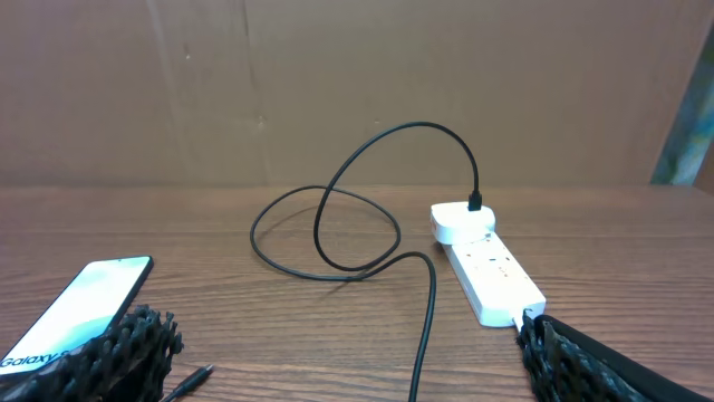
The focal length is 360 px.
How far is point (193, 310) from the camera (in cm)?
36.2
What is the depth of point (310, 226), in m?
0.510
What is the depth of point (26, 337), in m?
0.324
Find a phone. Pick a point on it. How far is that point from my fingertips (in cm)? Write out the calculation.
Where the fingertips would meet: at (352, 332), depth ~ 9.5 cm
Phone: at (93, 302), depth ~ 36.4 cm
Forward = object depth - fingertip depth = 36.4 - 9.5 = 26.9 cm
Right of the fingertips ~ -26.4 cm
Down from the fingertips ~ 6.9 cm
Total distance = sqrt(forward**2 + right**2 + down**2) = sqrt(26.9**2 + (-26.4)**2 + 6.9**2) = 38.3 cm
